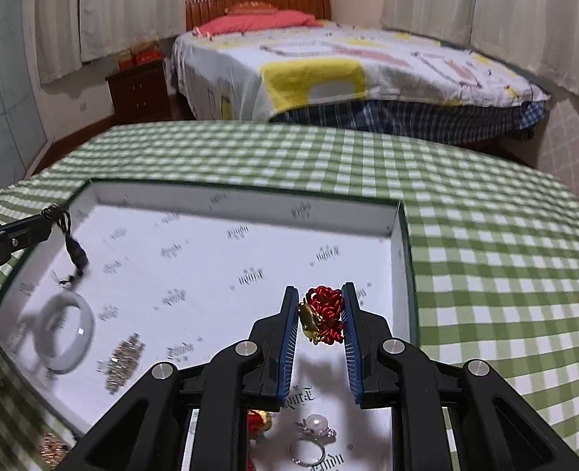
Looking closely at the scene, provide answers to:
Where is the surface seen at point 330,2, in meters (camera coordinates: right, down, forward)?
(0.327, -2.271, 2.000)

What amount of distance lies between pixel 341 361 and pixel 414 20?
6.552ft

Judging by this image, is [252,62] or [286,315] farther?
[252,62]

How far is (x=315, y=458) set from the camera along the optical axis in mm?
108

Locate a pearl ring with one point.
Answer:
[314,426]

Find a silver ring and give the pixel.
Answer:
(307, 452)

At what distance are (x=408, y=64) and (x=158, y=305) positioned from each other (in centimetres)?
74.9

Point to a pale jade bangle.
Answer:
(66, 333)

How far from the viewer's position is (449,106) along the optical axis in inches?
24.12

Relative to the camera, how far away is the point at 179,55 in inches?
58.72

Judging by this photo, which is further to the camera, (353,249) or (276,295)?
(353,249)

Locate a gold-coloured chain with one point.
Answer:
[53,448]

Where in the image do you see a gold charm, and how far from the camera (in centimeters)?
[308,319], 11.0 centimeters

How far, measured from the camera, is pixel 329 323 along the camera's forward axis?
0.107 m

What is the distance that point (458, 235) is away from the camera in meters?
0.214

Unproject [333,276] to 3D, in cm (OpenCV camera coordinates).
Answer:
(3.1, 2.9, 19.2)

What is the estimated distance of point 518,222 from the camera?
0.219 meters

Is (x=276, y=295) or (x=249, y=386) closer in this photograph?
(x=249, y=386)

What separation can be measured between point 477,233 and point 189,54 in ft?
4.897

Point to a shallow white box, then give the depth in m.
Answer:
(235,195), 0.226 m

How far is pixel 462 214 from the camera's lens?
9.27 inches

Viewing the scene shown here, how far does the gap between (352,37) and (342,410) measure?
1.281 metres

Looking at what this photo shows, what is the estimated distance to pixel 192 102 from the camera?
1.225 metres
